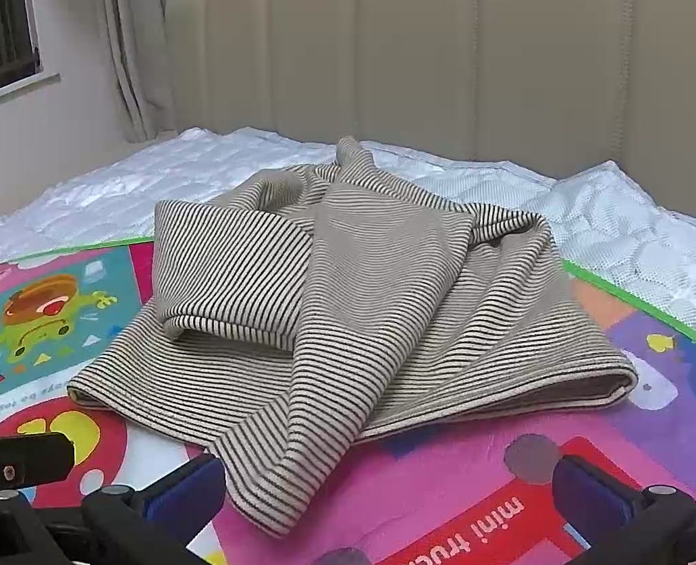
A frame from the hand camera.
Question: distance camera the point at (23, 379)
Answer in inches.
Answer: 12.2 in

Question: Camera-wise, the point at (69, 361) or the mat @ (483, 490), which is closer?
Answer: the mat @ (483, 490)

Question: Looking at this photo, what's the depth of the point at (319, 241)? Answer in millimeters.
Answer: 322 mm

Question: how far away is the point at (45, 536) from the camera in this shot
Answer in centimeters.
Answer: 6.3 cm

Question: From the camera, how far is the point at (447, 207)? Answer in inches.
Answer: 15.9 in

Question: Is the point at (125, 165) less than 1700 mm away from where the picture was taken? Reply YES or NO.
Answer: YES

